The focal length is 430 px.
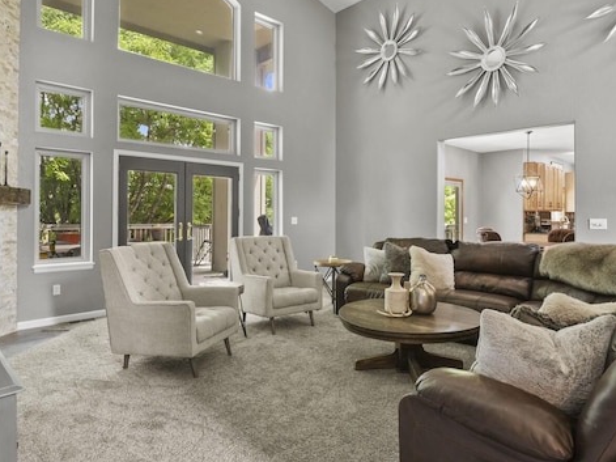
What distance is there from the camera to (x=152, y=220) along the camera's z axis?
5.59 m

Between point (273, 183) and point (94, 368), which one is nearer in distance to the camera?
point (94, 368)

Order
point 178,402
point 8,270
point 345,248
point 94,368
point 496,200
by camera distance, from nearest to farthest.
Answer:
point 178,402 → point 94,368 → point 8,270 → point 345,248 → point 496,200

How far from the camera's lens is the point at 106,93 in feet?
16.6

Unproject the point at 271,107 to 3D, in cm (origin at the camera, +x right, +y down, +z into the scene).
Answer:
(-57, -195, 669)

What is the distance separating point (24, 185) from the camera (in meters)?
4.51

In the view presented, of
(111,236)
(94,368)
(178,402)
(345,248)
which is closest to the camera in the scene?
(178,402)

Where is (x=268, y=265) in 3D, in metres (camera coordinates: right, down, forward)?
(-0.44, 0.38, 4.86)

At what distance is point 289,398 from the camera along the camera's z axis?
2760 millimetres

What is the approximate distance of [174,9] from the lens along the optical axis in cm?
586

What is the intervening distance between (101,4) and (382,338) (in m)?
4.95

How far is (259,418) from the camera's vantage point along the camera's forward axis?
2.50 m

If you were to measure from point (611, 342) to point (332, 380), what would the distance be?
203cm

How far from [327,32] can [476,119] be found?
10.9ft

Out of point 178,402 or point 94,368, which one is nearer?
point 178,402

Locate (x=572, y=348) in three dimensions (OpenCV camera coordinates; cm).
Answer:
(81, 36, 130)

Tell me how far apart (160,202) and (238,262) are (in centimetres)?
173

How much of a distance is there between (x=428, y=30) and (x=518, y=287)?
410 cm

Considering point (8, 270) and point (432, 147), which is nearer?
point (8, 270)

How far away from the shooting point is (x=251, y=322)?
187 inches

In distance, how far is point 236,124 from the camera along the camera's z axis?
6.35 meters

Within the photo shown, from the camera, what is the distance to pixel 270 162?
671 centimetres

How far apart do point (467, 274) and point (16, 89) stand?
16.3ft
